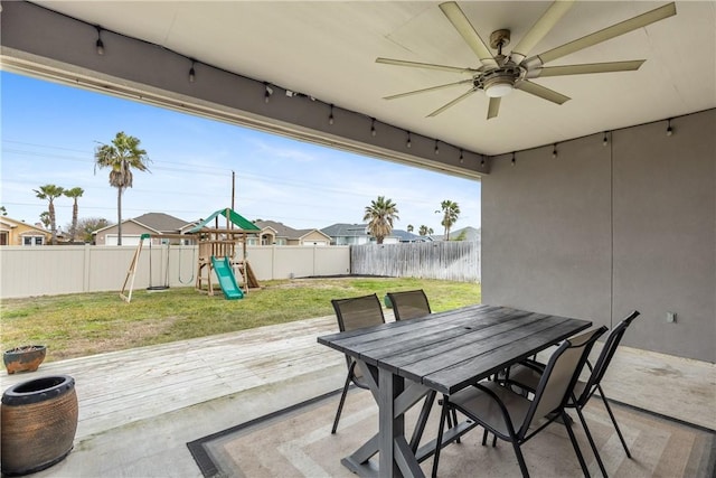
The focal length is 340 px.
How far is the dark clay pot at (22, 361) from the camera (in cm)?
289.6
